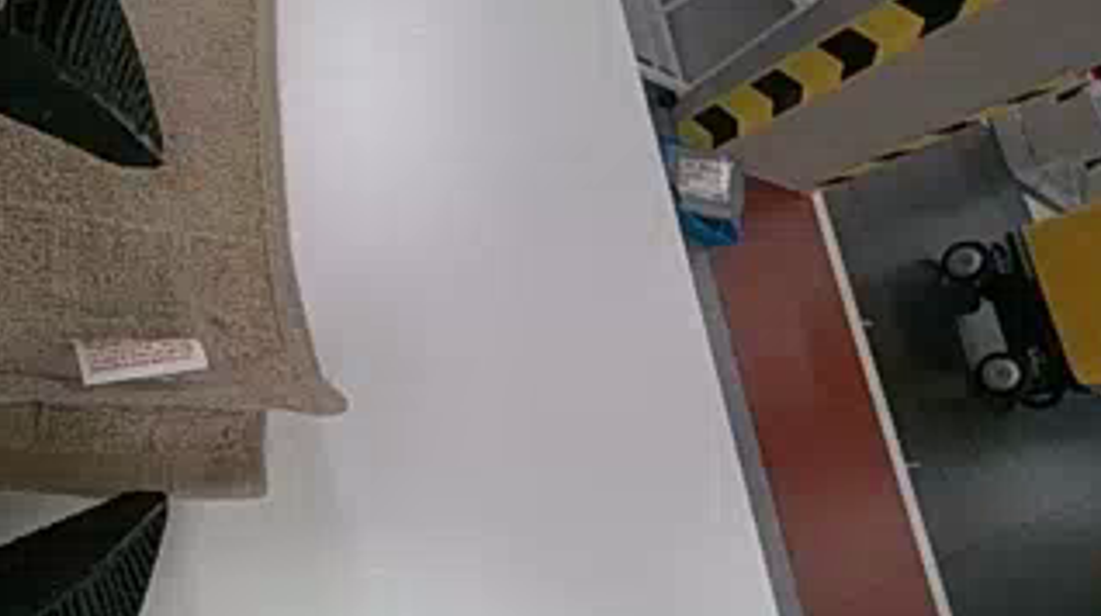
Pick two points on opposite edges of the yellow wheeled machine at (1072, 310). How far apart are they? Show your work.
Physical span: about 73.4 cm
Opposite edges: (1047, 221), (1096, 391)
Span in the image = sqrt((1096 - 1047)^2 + (391 - 221)^2) = 177 px
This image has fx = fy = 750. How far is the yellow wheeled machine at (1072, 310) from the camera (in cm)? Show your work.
Depth = focal length * physical span / span in the image = 750 * 73.4 / 177 = 311.0 cm
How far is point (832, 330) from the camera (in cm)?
254.9
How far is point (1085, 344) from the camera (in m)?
3.040
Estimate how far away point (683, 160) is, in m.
1.985
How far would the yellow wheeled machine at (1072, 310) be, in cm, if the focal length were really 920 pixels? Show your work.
Depth = focal length * physical span / span in the image = 920 * 73.4 / 177 = 381.5 cm
